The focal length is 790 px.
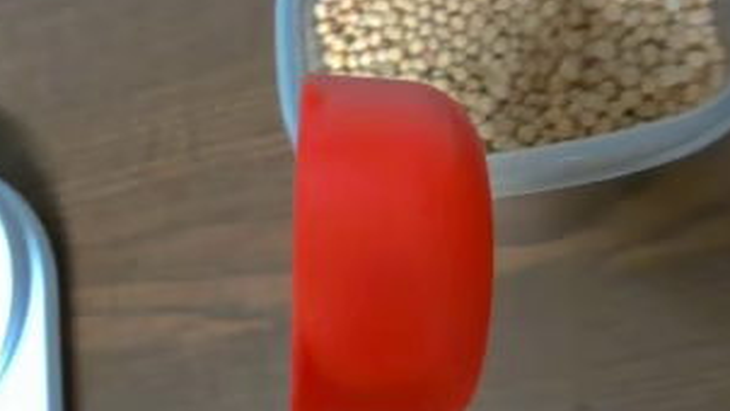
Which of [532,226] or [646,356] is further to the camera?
[532,226]

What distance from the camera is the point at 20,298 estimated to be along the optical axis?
1.081 feet

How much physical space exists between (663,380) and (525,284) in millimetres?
61

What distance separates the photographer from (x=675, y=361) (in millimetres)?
299

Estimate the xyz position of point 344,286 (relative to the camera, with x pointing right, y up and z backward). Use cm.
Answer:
(-0.3, -1.0, -9.5)

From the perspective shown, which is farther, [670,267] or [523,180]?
[670,267]

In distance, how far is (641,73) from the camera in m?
0.280

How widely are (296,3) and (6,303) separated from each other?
0.578 ft

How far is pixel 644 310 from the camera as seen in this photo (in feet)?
1.007

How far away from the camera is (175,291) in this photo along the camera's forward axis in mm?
348

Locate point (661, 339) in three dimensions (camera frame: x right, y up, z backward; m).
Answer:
(0.110, -0.051, -0.303)

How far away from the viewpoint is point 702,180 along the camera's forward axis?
318mm

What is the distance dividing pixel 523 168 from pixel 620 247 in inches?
3.13

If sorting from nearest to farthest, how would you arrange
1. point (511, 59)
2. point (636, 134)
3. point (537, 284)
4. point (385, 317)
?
point (385, 317), point (636, 134), point (511, 59), point (537, 284)

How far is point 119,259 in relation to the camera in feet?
1.178

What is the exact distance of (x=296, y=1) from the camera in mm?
296

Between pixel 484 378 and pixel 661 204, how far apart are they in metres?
0.096

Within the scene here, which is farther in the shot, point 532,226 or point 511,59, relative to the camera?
point 532,226

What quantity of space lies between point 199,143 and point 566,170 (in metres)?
0.181

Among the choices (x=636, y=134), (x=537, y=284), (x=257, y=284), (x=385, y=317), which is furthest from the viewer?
(x=257, y=284)

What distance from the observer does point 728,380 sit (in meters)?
0.293

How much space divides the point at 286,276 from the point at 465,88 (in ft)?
0.364

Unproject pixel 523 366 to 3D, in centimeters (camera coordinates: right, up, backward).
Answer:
(6.1, -6.3, -30.9)
